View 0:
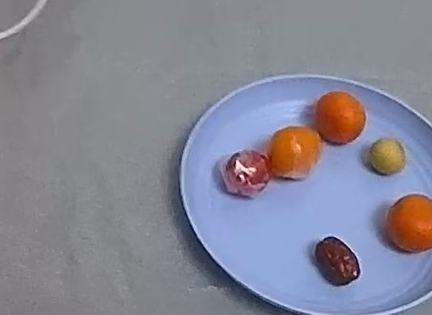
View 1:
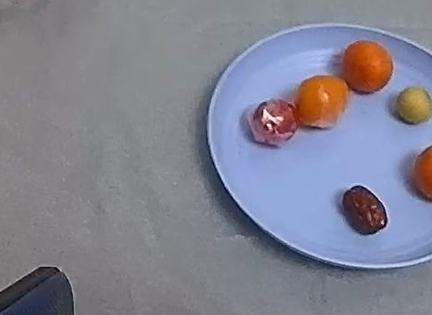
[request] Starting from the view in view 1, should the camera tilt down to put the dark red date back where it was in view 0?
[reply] no
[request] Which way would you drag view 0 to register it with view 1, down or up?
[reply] up
